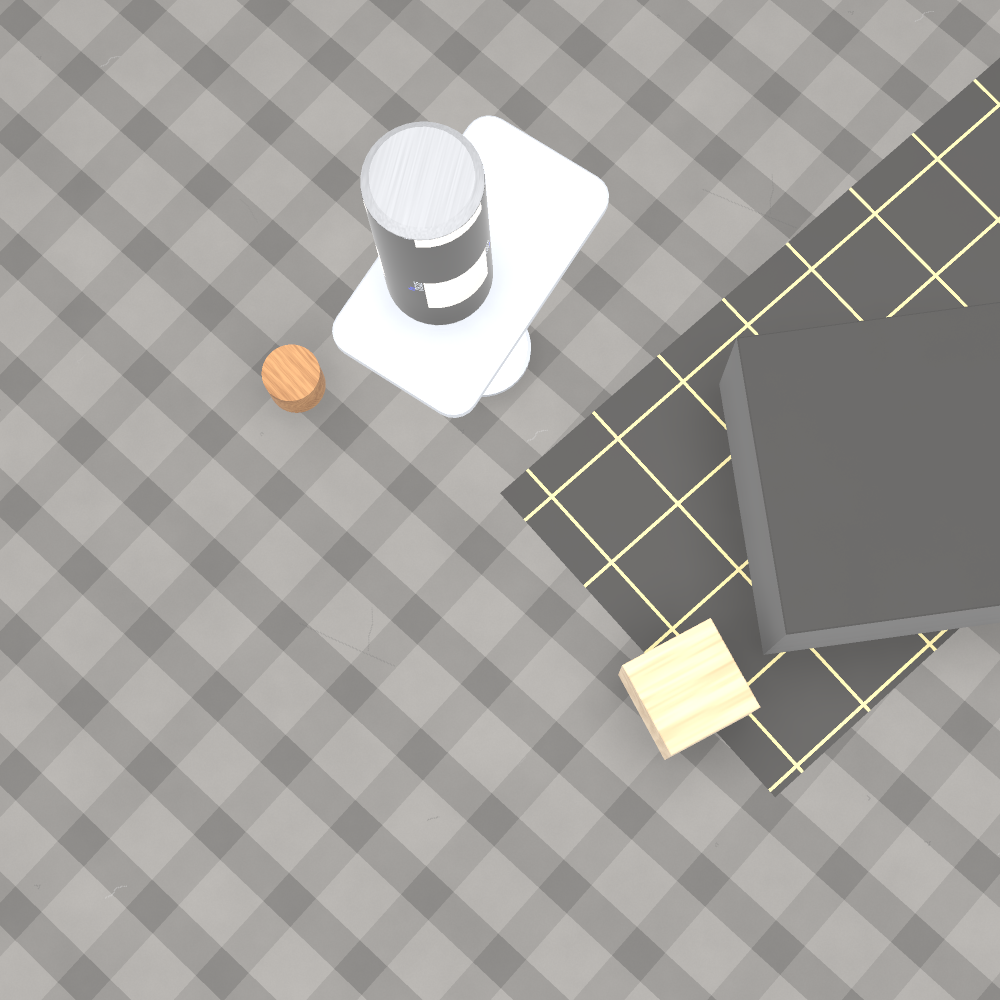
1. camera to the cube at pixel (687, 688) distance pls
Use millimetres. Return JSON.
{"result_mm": 953}
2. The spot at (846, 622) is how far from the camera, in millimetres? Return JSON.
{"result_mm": 914}
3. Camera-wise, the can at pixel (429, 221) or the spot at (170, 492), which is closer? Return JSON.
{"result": "can at pixel (429, 221)"}
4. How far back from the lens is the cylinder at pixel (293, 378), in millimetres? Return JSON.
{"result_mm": 1018}
